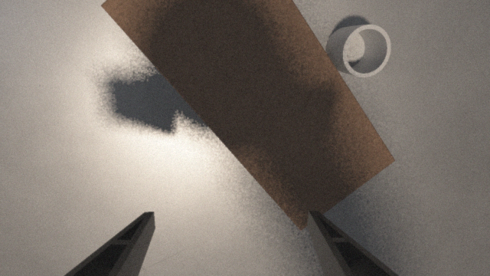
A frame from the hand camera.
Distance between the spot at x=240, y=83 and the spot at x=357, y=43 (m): 0.09
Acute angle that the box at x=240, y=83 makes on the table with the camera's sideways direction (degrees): 52
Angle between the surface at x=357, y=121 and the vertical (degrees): 90
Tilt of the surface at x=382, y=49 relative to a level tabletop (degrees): 90
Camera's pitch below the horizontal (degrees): 70
